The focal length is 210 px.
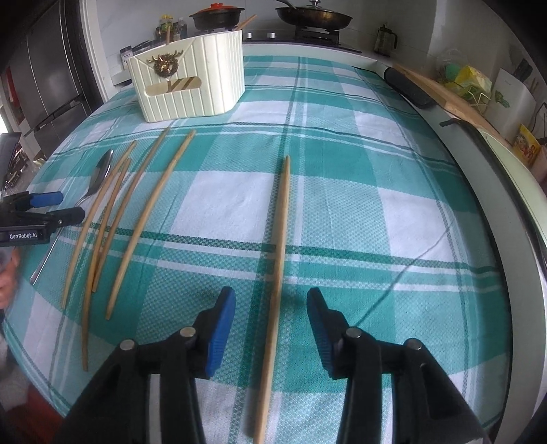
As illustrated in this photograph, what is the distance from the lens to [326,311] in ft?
0.304

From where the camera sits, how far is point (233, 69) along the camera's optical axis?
0.757 ft

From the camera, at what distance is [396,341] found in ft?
0.363

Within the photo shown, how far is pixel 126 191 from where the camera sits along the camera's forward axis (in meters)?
0.184

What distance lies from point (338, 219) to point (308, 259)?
0.044m

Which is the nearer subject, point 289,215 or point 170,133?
point 289,215

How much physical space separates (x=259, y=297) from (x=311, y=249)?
5.1cm

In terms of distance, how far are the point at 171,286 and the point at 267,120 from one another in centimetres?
22.9

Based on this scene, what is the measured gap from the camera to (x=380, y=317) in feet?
0.398

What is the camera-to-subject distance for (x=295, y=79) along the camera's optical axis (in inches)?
14.06

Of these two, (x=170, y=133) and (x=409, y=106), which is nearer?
(x=170, y=133)

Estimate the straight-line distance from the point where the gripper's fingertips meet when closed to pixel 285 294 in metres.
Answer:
0.009

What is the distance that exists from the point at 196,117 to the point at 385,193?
0.274m

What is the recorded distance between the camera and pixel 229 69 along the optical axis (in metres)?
0.218

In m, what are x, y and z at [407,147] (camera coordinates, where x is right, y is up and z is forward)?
(0.192, 0.125, 0.229)

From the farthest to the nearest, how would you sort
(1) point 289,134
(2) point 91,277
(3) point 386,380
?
(1) point 289,134, (2) point 91,277, (3) point 386,380

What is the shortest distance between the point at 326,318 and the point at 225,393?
0.254 feet

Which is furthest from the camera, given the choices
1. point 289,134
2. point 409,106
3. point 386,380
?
point 409,106

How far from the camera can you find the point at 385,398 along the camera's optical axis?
90mm

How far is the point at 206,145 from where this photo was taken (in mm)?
219

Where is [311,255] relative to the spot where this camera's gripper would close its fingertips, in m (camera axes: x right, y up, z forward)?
(0.028, 0.023, 0.018)

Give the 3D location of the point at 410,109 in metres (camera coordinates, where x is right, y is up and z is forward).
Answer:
(0.302, 0.273, 0.316)

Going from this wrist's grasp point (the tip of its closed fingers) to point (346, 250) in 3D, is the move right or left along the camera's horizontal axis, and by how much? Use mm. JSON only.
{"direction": "right", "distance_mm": 55}

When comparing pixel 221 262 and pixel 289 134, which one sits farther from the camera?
pixel 289 134

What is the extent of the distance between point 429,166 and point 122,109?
1.988 feet

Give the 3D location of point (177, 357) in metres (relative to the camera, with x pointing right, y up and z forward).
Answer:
(-0.033, -0.043, 0.061)

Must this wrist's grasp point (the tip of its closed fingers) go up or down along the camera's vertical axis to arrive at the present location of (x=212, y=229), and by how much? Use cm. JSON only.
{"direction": "up", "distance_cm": 4.2}
